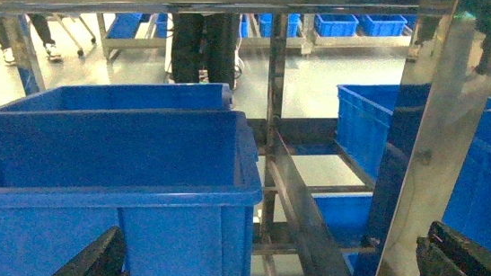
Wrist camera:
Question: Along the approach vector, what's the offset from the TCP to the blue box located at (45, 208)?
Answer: 20.2 centimeters

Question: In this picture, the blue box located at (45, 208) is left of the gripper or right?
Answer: Left

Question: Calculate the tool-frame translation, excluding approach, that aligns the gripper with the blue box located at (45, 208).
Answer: 20.3 centimeters to the left, 16.0 centimeters down

